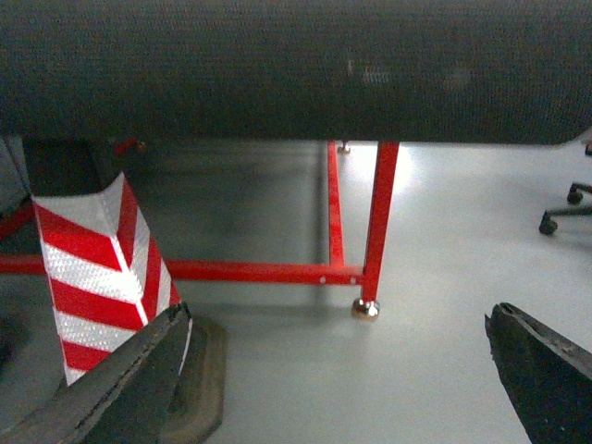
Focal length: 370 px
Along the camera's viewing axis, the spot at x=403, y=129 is 19.5 centimetres out.
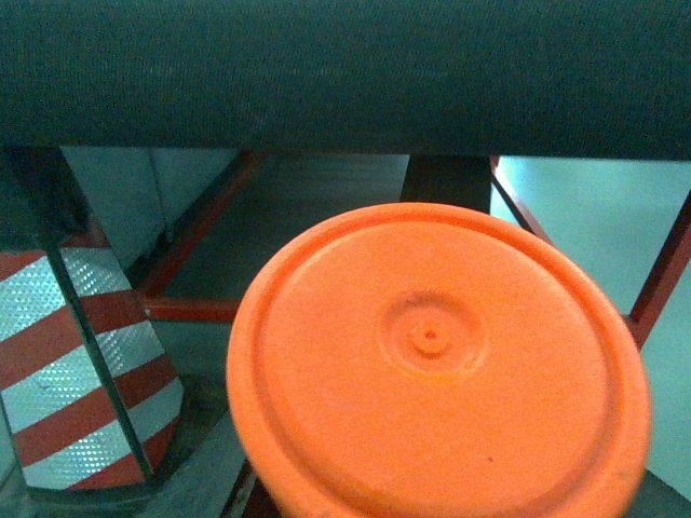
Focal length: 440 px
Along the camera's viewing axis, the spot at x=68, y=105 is 18.6 centimetres out.
